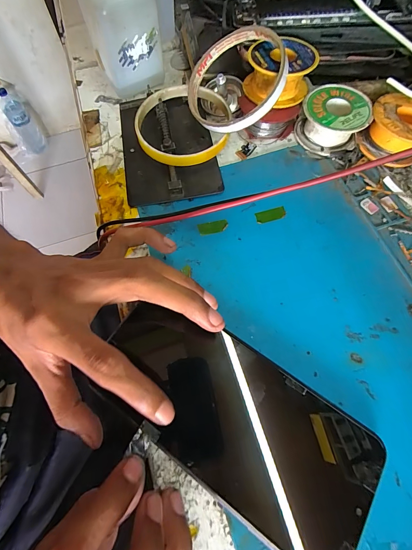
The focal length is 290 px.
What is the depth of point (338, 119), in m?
0.234
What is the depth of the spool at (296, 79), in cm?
24.2
